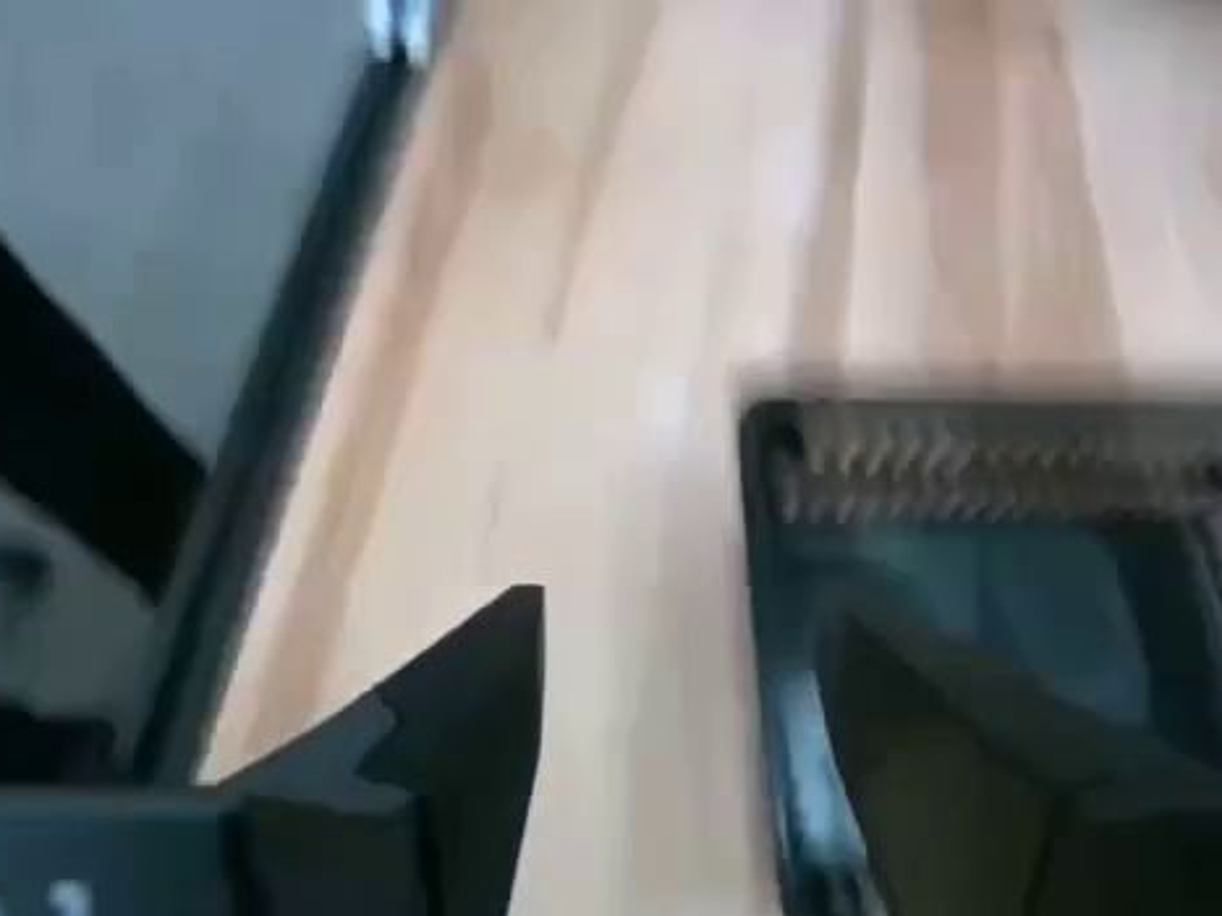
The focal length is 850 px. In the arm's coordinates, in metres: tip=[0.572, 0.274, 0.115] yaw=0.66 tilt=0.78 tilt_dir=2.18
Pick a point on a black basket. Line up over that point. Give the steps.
Black basket: at (1173, 548)
Going straight down, the gripper lands at: (618, 733)
Error right in the picture ≈ 0.161 m
Error up in the picture ≈ 0.054 m
Picture right, in the arm's axes = (cos(yaw), sin(yaw)) = (cos(0.66), sin(0.66)) = (0.790, 0.613)
Picture up, in the arm's axes = (-sin(yaw), cos(yaw)) = (-0.613, 0.790)
Move = error right × picture right + error up × picture up = 0.161 × (0.790, 0.613) + 0.054 × (-0.613, 0.790) = (0.094, 0.141) m
New position = tip + move = (0.572, 0.274) + (0.094, 0.141) = (0.666, 0.415) m
Distance to move = √(0.094² + 0.141²) = 0.169 m
Lined up already (within 0.02 m)? 0.169 ≥ 0.02, so no
